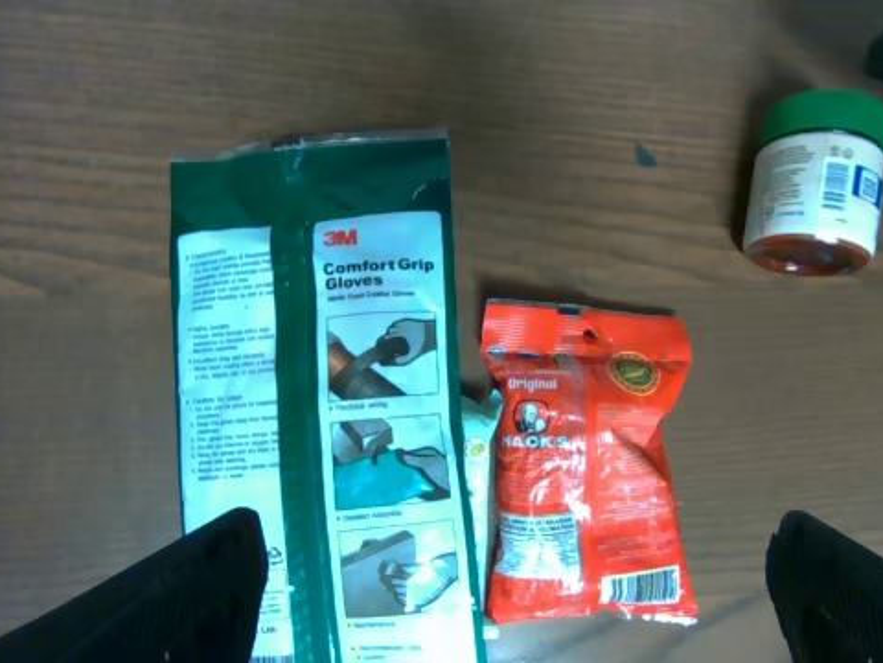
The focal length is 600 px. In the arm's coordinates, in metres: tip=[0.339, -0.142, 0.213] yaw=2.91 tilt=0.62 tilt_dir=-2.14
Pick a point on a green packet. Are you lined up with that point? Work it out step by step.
Green packet: at (311, 220)
Where the gripper would land if lowered straight down: (421, 455)
Error right in the image ~ -0.053 m
Error up in the image ~ 0.109 m
Image right, in the arm's axes = (cos(yaw), sin(yaw)) = (cos(2.91), sin(2.91)) = (-0.973, 0.230)
Image up, in the arm's axes = (-sin(yaw), cos(yaw)) = (-0.230, -0.973)
Move = error right * image right + error up * image up = -0.053 * (-0.973, 0.230) + 0.109 * (-0.230, -0.973) = (0.026, -0.118) m
Goal = tip + move = (0.339, -0.142) + (0.026, -0.118) = (0.365, -0.260) m
Distance to move = sqrt(0.026**2 + (-0.118)**2) = 0.121 m
Lined up (within 0.02 m)? 0.121 >= 0.02, so no
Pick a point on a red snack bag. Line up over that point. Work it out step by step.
Red snack bag: at (589, 367)
Where the gripper would land if lowered straight down: (421, 455)
Error right in the image ~ 0.084 m
Error up in the image ~ 0.042 m
Image right, in the arm's axes = (cos(yaw), sin(yaw)) = (cos(2.91), sin(2.91)) = (-0.973, 0.230)
Image up, in the arm's axes = (-sin(yaw), cos(yaw)) = (-0.230, -0.973)
Move = error right * image right + error up * image up = 0.084 * (-0.973, 0.230) + 0.042 * (-0.230, -0.973) = (-0.091, -0.022) m
Goal = tip + move = (0.339, -0.142) + (-0.091, -0.022) = (0.248, -0.164) m
Distance to move = sqrt((-0.091)**2 + (-0.022)**2) = 0.094 m
Already lined up (within 0.02 m)? 0.094 >= 0.02, so no
